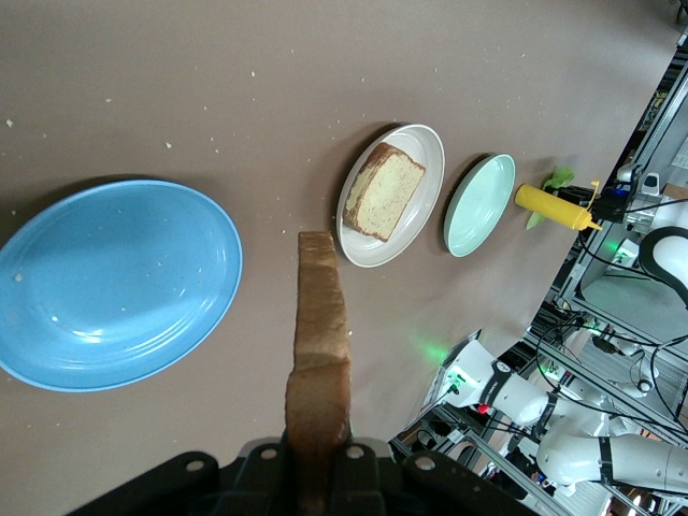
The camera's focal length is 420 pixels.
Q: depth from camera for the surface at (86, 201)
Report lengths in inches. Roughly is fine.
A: 11 inches
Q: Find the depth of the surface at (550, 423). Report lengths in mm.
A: 1046 millimetres
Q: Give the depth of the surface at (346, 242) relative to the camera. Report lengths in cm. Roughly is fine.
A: 53 centimetres
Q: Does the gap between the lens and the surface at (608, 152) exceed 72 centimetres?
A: yes
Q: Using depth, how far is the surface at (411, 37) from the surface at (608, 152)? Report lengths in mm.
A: 1100 millimetres
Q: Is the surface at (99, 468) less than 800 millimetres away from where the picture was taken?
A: yes
